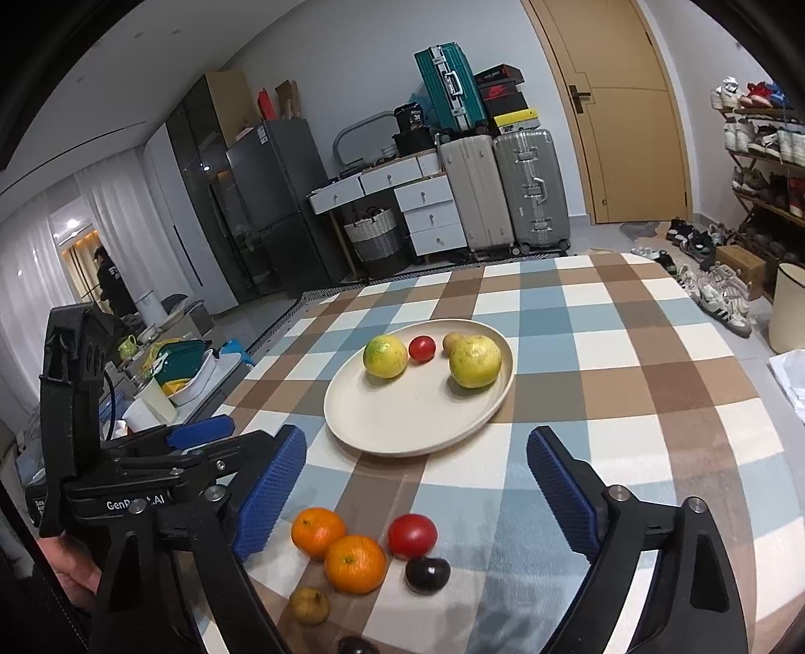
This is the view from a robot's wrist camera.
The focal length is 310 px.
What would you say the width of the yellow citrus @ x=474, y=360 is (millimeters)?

47 mm.

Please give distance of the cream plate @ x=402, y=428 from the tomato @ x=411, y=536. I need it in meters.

0.123 m.

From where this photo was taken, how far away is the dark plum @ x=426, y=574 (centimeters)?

14.6 cm.

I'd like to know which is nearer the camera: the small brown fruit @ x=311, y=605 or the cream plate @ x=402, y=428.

The small brown fruit.

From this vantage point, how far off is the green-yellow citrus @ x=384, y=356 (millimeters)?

326 mm.

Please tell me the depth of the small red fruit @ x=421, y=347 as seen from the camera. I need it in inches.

13.7 in.

